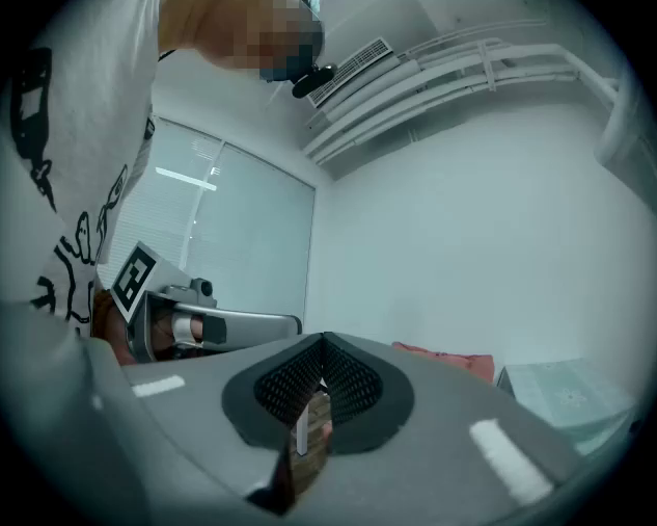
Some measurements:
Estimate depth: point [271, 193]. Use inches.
around 57.4 inches
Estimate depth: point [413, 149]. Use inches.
around 49.8 inches
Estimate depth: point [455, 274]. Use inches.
around 38.4 inches
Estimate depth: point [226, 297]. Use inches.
around 45.4 inches
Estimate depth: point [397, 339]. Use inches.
around 47.8 inches
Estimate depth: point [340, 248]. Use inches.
around 71.9 inches
